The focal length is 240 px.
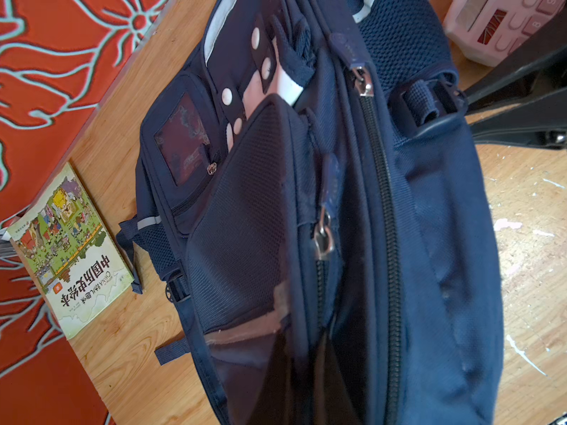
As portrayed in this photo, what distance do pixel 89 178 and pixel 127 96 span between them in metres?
0.153

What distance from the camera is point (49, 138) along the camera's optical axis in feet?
1.476

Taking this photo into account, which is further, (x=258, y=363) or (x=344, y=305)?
(x=258, y=363)

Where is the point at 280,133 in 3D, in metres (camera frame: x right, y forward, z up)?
(-0.001, 0.115, 0.036)

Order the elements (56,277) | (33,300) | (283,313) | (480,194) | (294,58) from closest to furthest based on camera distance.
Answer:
(283,313) < (480,194) < (294,58) < (56,277) < (33,300)

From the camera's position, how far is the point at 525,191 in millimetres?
243

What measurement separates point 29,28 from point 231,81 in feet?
1.045

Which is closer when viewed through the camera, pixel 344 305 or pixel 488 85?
pixel 344 305

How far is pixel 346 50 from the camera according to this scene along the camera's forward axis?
4.89 inches

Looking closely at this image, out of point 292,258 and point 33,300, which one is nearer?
point 292,258

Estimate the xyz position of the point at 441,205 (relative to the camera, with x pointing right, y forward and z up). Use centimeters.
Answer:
(7.9, 11.4, 0.4)

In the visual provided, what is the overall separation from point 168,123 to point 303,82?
26.2cm

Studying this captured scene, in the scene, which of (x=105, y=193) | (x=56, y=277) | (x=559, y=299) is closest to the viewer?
(x=559, y=299)

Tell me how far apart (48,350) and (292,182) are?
0.647m

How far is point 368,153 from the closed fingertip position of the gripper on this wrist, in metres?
0.081

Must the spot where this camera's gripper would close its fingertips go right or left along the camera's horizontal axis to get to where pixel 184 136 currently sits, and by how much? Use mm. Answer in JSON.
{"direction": "left", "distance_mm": 132}

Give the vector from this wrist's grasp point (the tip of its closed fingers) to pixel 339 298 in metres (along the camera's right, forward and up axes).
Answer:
(0.017, 0.000, 0.016)

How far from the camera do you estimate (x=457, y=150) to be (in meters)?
0.121

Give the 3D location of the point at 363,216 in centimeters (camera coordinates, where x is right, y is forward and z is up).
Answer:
(3.4, 9.8, -0.1)

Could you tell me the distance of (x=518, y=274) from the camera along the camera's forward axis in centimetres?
24.9

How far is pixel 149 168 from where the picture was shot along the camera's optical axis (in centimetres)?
35.0

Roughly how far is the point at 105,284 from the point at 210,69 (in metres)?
0.385

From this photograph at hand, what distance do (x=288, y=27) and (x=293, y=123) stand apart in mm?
75

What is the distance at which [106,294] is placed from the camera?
0.438 m

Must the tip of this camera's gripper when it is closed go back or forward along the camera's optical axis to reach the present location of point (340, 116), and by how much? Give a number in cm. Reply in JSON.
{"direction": "forward", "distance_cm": 2.2}

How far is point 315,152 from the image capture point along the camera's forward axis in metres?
0.113

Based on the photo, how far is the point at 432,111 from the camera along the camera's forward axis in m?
0.125
